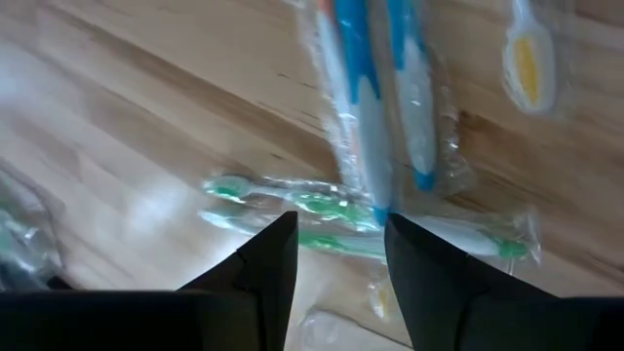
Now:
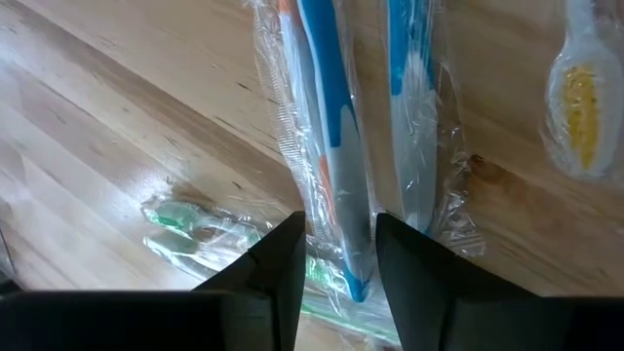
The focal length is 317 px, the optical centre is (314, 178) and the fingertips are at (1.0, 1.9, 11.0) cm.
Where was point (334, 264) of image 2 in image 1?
[364, 206]
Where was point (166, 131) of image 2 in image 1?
[217, 119]
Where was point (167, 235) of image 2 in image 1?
[218, 205]
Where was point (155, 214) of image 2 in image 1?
[212, 185]
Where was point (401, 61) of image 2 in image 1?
[402, 44]
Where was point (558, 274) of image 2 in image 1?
[530, 195]
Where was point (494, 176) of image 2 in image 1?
[478, 126]
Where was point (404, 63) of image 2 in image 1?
[404, 45]
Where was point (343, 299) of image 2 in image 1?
[373, 233]
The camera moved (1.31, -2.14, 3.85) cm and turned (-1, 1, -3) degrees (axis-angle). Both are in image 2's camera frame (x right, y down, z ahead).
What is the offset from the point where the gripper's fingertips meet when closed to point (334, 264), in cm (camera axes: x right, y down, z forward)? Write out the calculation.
Match in image 1: (364, 206)
Lens distortion: small
Corrected for the turn = (364, 206) rotated by (1, -1, 3) degrees = (357, 203)
Parallax in y = 203 - 264 = -61 px
Pixels from centre = 203 - 178 = 25 px
Depth = (focal length * move down - pixels from centre * move ahead) / parallax = (317 * (-2.14) - 25 * 3.85) / (-61) = (-678.38 - 96.25) / (-61) = -774.63 / (-61) = 12.7 cm
Right of the camera = (x - centre x) * depth / focal length = (334 - 314) * 12.7 / 317 = 0.8 cm
Down from the camera = (y - centre y) * depth / focal length = (264 - 178) * 12.7 / 317 = 3.4 cm
Offset = (right, down, depth) - fingertips = (0.8, 3.4, 12.7) - (1.0, 1.9, 11.0) = (-0.2, 1.5, 1.7) cm
Between the fingers? no
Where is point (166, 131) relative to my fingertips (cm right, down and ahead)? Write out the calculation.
Match in image 1: (217, 119)
Lens distortion: small
Corrected for the turn = (217, 119) rotated by (1, -1, 3) degrees = (214, 108)
Parallax in x = 214 - 166 = 48 px
Pixels from centre = 214 - 314 = -100 px
Depth = (focal length * move right - pixels from centre * move ahead) / parallax = (317 * 1.31 - (-100) * 3.85) / 48 = (415.27 - (-385)) / 48 = 800.27 / 48 = 16.7 cm
Right of the camera = (x - centre x) * depth / focal length = (166 - 314) * 16.7 / 317 = -7.8 cm
Down from the camera = (y - centre y) * depth / focal length = (131 - 178) * 16.7 / 317 = -2.5 cm
Offset = (right, down, depth) - fingertips = (-7.8, -2.5, 16.7) - (1.0, 1.9, 11.0) = (-8.8, -4.4, 5.7) cm
Between the fingers? no
